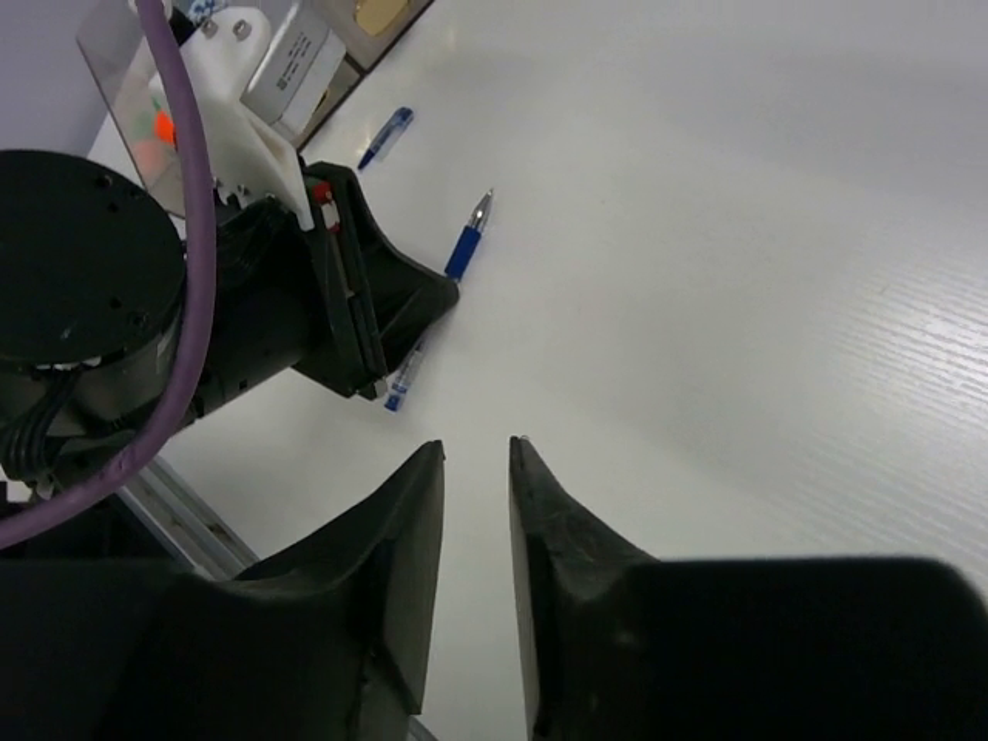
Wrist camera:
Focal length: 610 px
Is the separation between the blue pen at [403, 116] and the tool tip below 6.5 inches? No
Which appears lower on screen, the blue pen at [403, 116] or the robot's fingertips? The robot's fingertips
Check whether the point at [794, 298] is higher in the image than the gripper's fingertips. Yes
